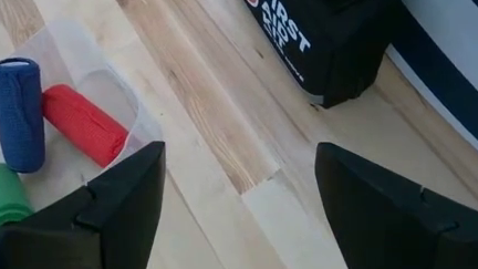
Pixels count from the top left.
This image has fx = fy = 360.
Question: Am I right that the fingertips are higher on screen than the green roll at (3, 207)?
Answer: yes

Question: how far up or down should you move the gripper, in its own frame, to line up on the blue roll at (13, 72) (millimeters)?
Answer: down: 32 mm

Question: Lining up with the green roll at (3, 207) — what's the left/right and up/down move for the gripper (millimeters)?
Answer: left: 162 mm, then down: 115 mm

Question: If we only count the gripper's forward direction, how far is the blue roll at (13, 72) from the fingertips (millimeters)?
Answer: 190 mm

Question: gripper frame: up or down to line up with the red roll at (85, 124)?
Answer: down

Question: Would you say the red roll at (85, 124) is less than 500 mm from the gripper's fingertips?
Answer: yes

